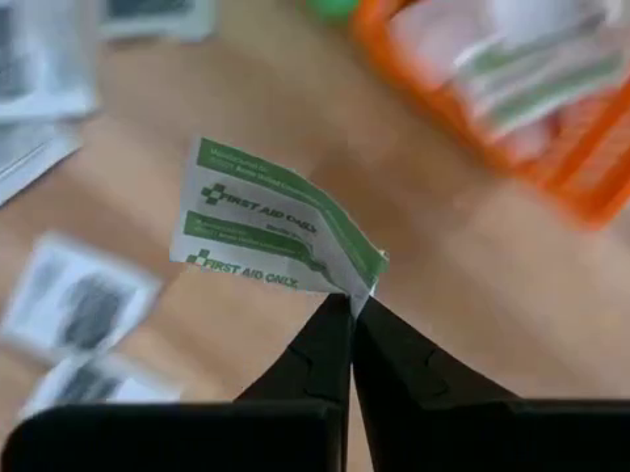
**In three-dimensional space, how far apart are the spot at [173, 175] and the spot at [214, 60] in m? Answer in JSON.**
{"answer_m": 0.05}

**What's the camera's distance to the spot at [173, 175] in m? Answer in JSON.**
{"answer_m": 0.19}

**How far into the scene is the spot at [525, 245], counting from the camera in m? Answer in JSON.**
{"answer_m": 0.22}

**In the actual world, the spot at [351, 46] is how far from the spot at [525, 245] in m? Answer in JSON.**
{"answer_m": 0.13}

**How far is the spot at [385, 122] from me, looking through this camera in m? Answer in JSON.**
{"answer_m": 0.20}

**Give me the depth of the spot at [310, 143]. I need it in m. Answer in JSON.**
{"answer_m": 0.20}

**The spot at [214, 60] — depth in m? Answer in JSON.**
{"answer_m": 0.19}

